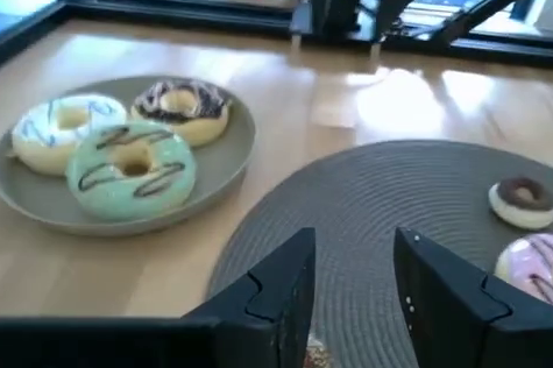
> Is the gap between the fingertips and the grey plate located at (18, 193) smaller than 20 inches? True or false?
true
